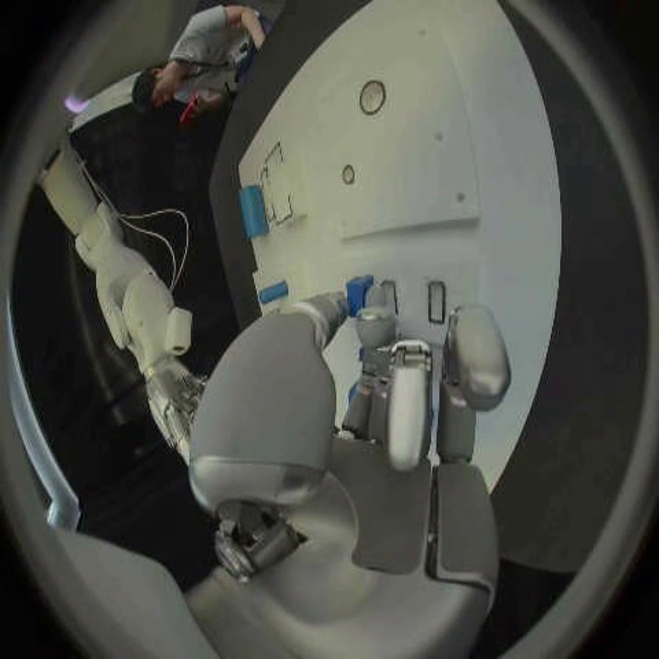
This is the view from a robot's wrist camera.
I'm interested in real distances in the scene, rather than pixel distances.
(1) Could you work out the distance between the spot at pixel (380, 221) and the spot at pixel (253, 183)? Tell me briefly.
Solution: I'd say 231mm.
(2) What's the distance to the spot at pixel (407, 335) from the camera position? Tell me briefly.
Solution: I'd say 134mm.
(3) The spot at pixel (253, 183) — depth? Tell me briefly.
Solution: Looks like 239mm.
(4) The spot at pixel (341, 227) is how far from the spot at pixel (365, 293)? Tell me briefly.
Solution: 52mm or so.
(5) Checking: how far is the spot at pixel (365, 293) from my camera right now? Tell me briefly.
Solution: Somewhere near 136mm.
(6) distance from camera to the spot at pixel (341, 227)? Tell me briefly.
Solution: Maybe 147mm.
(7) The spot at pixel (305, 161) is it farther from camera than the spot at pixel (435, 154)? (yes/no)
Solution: Yes.
